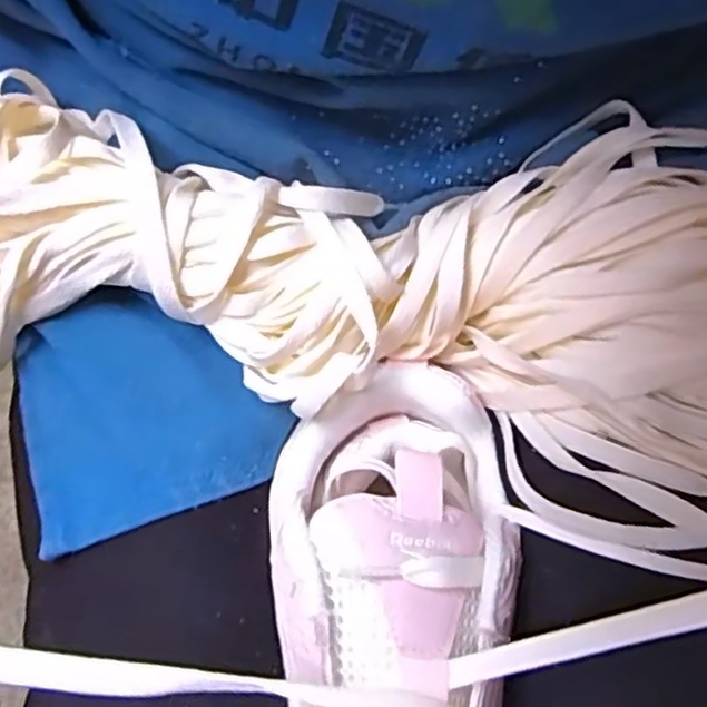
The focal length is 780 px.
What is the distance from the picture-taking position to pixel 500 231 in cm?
27.5

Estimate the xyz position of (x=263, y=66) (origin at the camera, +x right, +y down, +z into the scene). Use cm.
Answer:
(-2.9, -9.4, 25.1)

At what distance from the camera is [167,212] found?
26.1cm

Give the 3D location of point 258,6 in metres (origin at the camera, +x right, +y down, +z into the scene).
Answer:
(-0.029, -0.106, 0.235)

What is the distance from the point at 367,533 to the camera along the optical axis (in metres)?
0.245

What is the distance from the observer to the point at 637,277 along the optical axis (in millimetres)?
259

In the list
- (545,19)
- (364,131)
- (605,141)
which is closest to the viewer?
(545,19)

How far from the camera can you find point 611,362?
0.844ft

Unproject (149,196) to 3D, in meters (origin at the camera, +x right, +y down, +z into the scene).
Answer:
(-0.069, -0.053, 0.261)

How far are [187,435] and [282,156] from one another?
109 mm

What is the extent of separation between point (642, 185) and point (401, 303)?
0.302ft

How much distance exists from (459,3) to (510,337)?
0.374 ft

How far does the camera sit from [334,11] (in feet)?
0.763

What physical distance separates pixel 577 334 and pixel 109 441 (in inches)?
6.54

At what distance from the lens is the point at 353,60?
243 millimetres

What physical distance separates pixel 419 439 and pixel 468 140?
0.115 metres

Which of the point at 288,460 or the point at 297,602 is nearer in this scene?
the point at 297,602

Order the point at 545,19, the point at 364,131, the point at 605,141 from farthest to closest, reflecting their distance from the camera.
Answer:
the point at 364,131 > the point at 605,141 > the point at 545,19

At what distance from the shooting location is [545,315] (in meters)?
0.273

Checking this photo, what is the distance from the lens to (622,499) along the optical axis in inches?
9.96

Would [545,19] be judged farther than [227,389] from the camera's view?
No

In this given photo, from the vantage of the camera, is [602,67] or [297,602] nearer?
[297,602]

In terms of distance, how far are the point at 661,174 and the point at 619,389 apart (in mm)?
76
